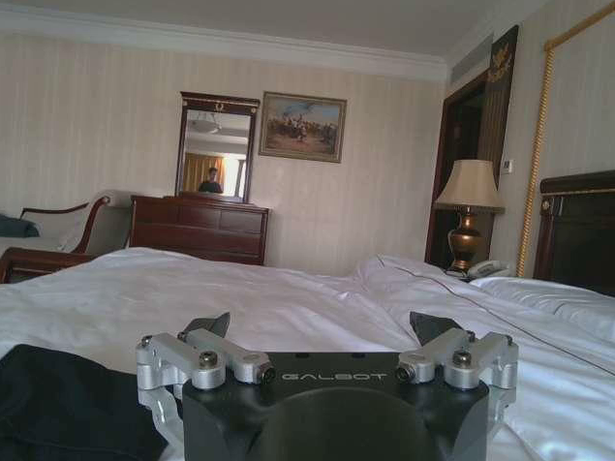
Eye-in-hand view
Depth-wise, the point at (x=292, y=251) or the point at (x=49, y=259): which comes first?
the point at (x=49, y=259)
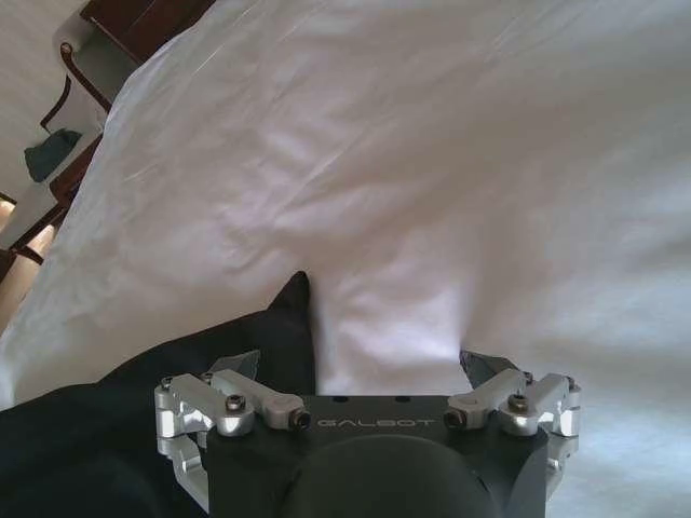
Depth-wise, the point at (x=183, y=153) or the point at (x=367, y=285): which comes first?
the point at (x=367, y=285)
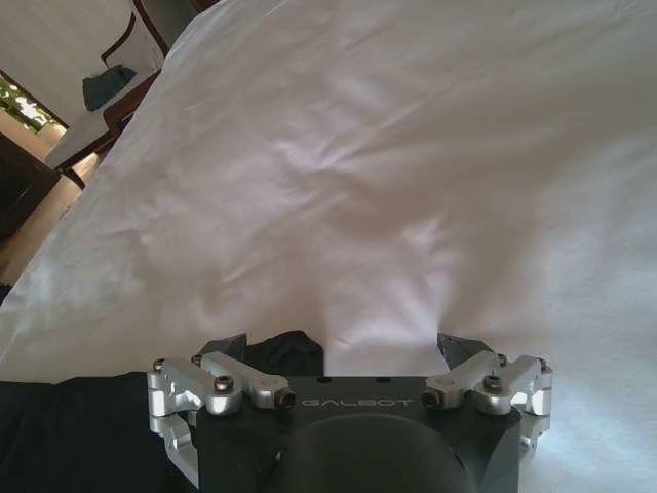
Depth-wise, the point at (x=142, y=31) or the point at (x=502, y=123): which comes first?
the point at (x=502, y=123)
